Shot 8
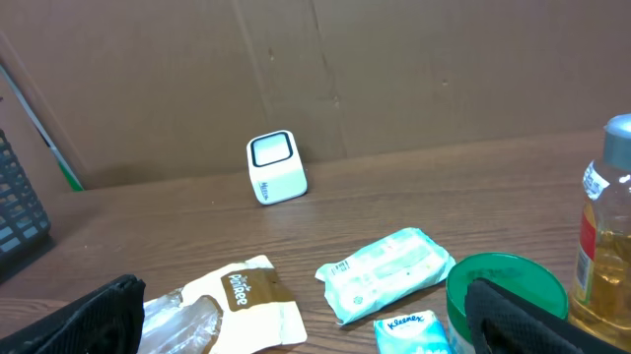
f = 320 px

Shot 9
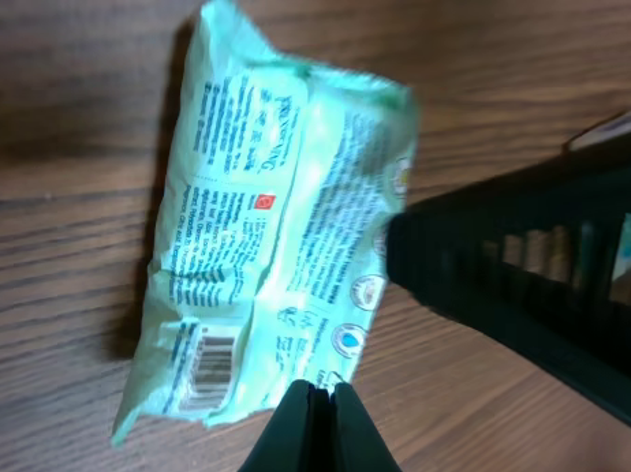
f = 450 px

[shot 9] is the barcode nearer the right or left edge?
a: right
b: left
b

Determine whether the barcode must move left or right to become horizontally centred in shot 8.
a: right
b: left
b

